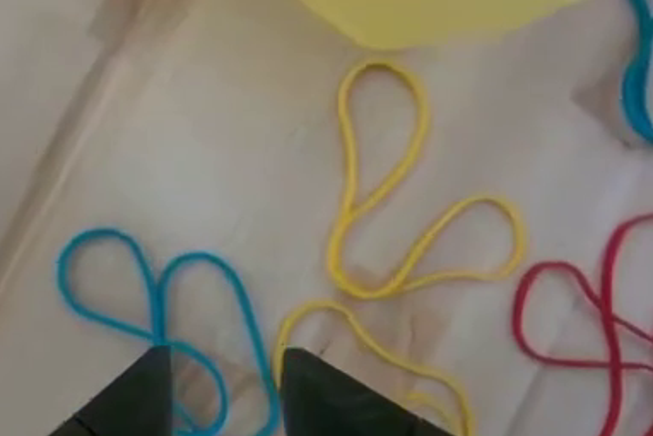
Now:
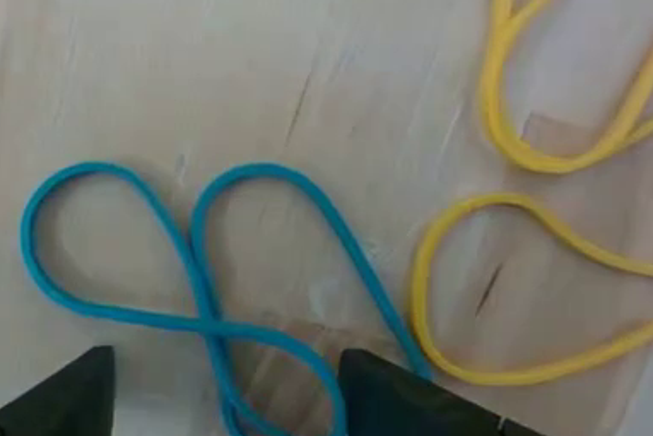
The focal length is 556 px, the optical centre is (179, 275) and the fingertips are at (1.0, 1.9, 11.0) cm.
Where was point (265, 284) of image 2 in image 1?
[195, 323]
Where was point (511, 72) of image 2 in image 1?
[347, 239]
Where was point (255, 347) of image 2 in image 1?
[184, 357]
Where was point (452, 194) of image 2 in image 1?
[306, 298]
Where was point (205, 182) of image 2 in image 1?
[174, 259]
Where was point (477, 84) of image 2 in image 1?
[328, 241]
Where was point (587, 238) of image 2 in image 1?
[373, 339]
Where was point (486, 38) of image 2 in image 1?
[336, 219]
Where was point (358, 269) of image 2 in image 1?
[249, 328]
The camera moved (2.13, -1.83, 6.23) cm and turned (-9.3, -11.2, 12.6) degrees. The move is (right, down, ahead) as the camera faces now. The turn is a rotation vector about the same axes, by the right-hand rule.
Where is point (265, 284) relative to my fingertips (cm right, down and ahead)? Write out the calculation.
Same point in image 1: (195, 323)
Lens distortion: small
With the camera's turn undone = (195, 323) rotated by (9.3, 11.2, -12.6) degrees = (306, 216)
Parallax in y = 216 - 284 = -68 px
Pixels from centre = 216 - 275 = -59 px
Depth = (focal length * move down - pixels from centre * move ahead) / parallax = (556 * (-1.83) - (-59) * 6.23) / (-68) = (-1017.48 - (-367.57)) / (-68) = -649.91 / (-68) = 9.6 cm
Right of the camera = (x - centre x) * depth / focal length = (265 - 179) * 9.6 / 556 = 1.5 cm
Down from the camera = (y - centre y) * depth / focal length = (284 - 275) * 9.6 / 556 = 0.2 cm
Offset = (right, down, depth) - fingertips = (1.5, 0.2, 9.6) - (1.0, 1.9, 11.0) = (0.5, -1.7, -1.4) cm
Between the fingers? no
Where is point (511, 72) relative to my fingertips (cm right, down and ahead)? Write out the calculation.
Same point in image 1: (347, 239)
Lens distortion: small
With the camera's turn undone = (347, 239) rotated by (9.3, 11.2, -12.6) degrees = (457, 87)
Parallax in x = 457 - 511 = -54 px
Pixels from centre = 457 - 179 = 278 px
Depth = (focal length * move right - pixels from centre * move ahead) / parallax = (556 * 2.13 - 278 * 6.23) / (-54) = (1184.28 - 1731.94) / (-54) = -547.66 / (-54) = 10.1 cm
Right of the camera = (x - centre x) * depth / focal length = (511 - 179) * 10.1 / 556 = 6.0 cm
Down from the camera = (y - centre y) * depth / focal length = (72 - 275) * 10.1 / 556 = -3.7 cm
Offset = (right, down, depth) - fingertips = (6.0, -3.7, 10.1) - (1.0, 1.9, 11.0) = (5.0, -5.6, -0.9) cm
Between the fingers? no
